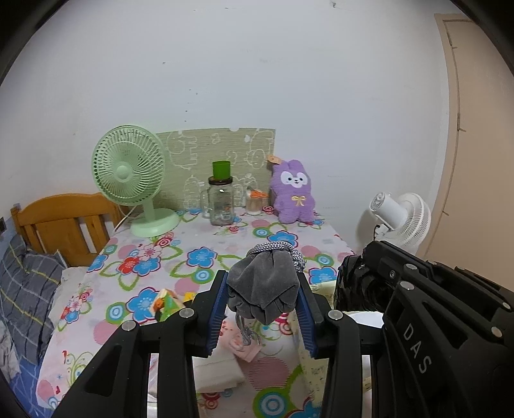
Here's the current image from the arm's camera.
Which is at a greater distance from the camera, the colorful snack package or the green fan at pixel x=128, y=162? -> It would be the green fan.
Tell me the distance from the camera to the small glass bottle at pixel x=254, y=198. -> About 24 inches.
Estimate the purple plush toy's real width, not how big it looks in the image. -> Something like 5 inches.
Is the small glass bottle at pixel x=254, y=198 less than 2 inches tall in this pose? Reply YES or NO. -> NO
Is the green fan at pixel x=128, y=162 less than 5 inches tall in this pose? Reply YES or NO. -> NO
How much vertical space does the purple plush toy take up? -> It stands 6 inches high.
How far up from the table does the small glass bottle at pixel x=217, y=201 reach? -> It stands 7 inches high.
